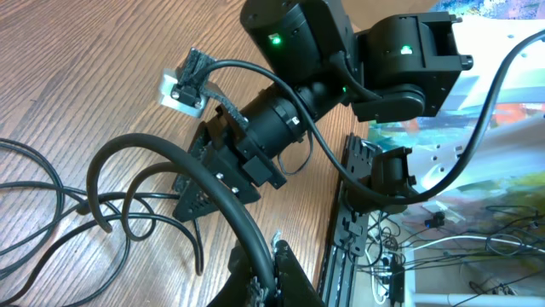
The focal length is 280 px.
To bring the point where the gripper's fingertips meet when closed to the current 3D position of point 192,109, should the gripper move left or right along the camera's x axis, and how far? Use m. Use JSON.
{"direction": "left", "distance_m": 0.065}

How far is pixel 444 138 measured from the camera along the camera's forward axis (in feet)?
3.49

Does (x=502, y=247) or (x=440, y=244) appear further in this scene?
(x=440, y=244)

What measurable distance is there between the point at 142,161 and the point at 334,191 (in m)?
0.34

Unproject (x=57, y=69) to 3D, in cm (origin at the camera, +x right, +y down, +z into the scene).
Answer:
(-30.4, -11.9, 38.6)

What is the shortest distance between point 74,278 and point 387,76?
0.39 meters

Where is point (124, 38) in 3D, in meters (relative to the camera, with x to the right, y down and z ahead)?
(-0.245, -0.189, 0.452)

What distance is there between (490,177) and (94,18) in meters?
0.61

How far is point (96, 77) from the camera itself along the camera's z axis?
0.41 metres

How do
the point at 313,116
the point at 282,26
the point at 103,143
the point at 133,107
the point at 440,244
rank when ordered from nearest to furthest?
the point at 282,26
the point at 313,116
the point at 103,143
the point at 133,107
the point at 440,244

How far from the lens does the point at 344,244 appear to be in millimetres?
473

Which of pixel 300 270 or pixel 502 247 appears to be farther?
pixel 502 247

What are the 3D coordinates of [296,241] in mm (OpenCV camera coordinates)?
(39, 146, 462)

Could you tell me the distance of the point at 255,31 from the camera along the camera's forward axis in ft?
0.66

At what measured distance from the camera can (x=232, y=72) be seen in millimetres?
529

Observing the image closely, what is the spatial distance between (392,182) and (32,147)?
0.47 metres

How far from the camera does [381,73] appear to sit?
21.4 cm

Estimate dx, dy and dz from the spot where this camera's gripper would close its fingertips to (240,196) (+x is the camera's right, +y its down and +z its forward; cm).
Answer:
(-2.9, 0.5, 15.6)

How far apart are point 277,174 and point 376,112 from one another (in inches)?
3.90

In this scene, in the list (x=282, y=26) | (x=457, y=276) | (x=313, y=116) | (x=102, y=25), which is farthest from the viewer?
(x=457, y=276)

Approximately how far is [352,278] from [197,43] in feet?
1.65

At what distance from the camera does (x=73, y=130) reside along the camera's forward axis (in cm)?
36.7

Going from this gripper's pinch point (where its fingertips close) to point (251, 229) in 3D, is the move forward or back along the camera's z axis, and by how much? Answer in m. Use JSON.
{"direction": "back", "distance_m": 0.017}

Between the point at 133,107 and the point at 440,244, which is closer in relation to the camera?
the point at 133,107

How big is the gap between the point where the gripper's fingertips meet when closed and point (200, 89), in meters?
0.16

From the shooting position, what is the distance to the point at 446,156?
352 millimetres

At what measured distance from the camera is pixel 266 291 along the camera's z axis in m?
0.07
